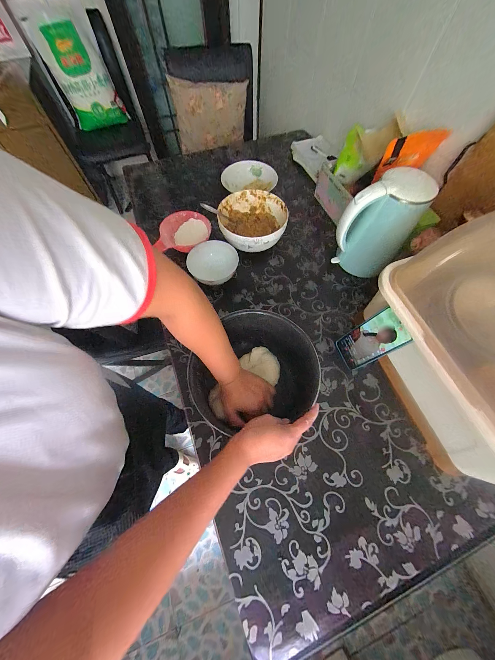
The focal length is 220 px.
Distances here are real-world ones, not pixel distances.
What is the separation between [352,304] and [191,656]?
159.4cm

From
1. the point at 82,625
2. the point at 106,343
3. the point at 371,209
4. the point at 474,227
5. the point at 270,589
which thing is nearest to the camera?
the point at 82,625

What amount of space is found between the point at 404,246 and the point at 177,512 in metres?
0.74

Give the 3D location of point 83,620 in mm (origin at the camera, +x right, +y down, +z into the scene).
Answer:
(-137, 242, 182)

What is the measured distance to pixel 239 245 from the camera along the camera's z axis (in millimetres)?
638

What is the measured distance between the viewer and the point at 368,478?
46.1 cm

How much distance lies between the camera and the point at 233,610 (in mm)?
958

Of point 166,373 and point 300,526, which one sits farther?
point 166,373

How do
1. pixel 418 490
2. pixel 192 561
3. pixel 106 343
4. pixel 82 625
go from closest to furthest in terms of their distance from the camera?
pixel 82 625
pixel 418 490
pixel 106 343
pixel 192 561

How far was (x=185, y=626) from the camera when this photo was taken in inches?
38.22

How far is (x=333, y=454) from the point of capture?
0.47 m

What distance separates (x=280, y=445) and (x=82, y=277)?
318 mm

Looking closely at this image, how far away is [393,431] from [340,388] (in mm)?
142

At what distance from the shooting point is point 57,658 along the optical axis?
0.17 m

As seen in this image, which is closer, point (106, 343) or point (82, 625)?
point (82, 625)

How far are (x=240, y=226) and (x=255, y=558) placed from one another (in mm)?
829

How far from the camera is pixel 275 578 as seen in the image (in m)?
0.40

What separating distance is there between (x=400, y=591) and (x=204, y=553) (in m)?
1.01

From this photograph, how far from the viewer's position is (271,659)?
366 millimetres

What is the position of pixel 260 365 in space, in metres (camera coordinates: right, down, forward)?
(0.028, 0.079, 0.494)

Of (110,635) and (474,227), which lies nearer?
(110,635)

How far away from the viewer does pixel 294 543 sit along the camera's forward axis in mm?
416

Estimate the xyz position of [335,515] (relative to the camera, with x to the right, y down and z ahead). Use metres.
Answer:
(0.175, 0.368, 0.436)
